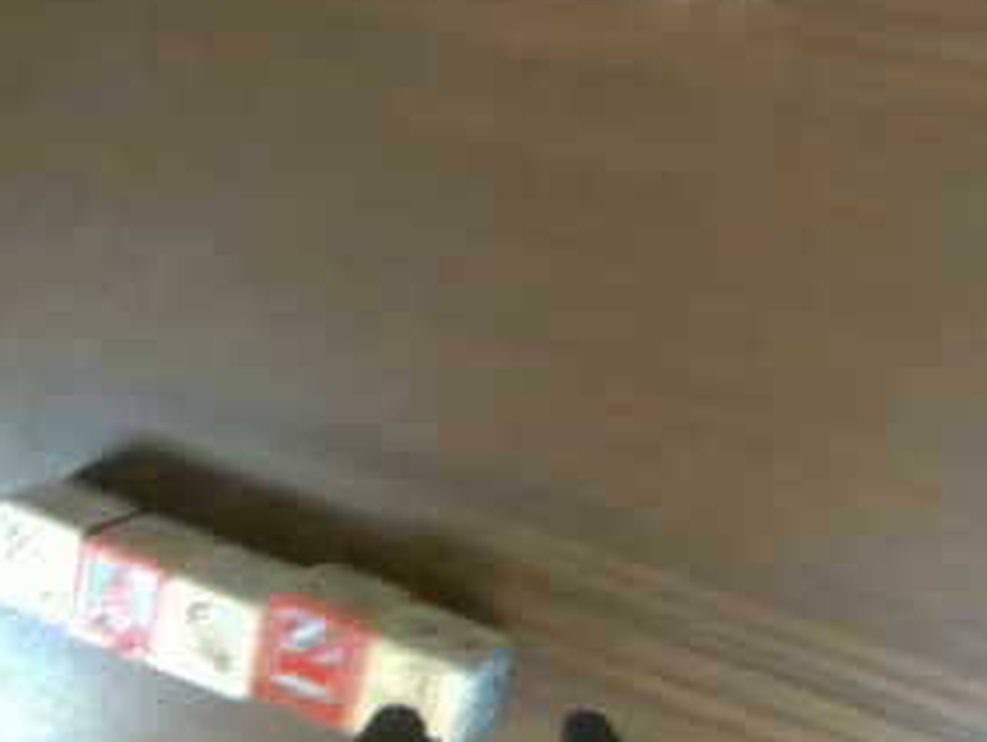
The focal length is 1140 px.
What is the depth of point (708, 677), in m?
0.298
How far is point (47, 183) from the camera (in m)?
0.351
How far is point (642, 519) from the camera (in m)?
0.300
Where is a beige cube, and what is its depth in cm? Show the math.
Location: (54, 512)
Edges: (17, 605), (76, 486)
Size in pixels = sqrt((76 - 17)^2 + (605 - 486)^2) = 133 px
Real size: about 3.8 cm
Distance from the camera = focal length * real size / size in pixels = 1140 * 3.8 / 133 = 32.6 cm
